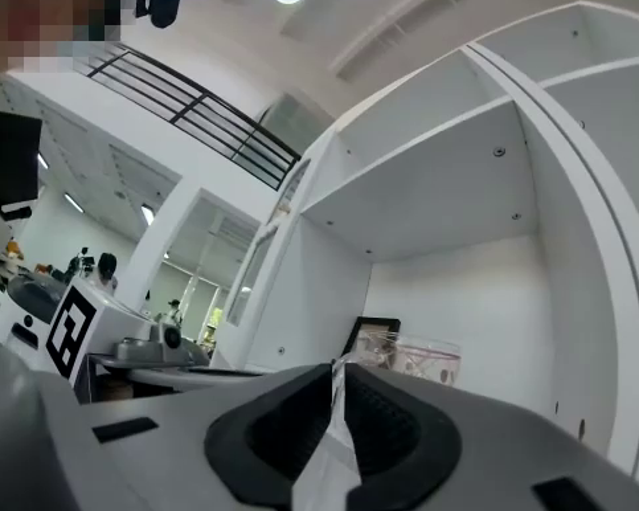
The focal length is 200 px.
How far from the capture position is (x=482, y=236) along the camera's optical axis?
0.292 m

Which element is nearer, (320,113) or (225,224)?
(225,224)

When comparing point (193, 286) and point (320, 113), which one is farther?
point (193, 286)

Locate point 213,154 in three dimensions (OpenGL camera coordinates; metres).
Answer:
(-1.166, 1.107, -1.966)

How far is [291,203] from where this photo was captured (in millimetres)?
454

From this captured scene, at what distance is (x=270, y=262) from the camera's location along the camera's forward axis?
1.230ft

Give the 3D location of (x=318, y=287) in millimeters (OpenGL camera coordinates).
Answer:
(-3, -67, -409)

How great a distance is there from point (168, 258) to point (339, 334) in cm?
615.7

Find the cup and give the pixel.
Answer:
[425, 358]

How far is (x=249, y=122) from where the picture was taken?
2.463 meters

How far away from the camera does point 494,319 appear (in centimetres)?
23.7

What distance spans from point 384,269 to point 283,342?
29.5 cm

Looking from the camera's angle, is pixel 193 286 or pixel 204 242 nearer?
pixel 204 242

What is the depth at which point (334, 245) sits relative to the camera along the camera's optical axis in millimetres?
453

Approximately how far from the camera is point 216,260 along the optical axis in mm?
4124

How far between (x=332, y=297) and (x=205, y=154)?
2275 millimetres

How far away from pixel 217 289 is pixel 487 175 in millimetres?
6177

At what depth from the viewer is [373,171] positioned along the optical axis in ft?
0.882
